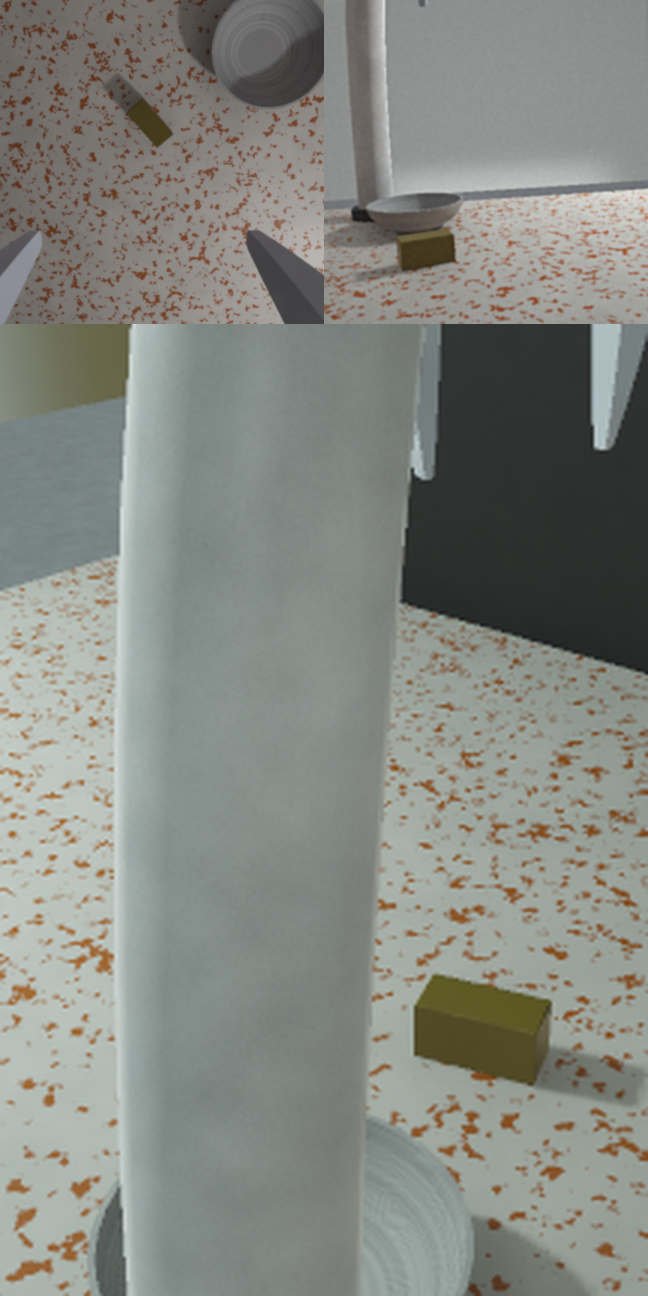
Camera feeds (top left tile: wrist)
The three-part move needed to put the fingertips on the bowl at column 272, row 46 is 18.1 centimetres right, 10.2 centimetres up and 30.4 centimetres forward.
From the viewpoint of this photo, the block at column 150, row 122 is 38.2 centimetres away.
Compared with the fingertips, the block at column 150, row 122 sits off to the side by 0.9 centimetres right.
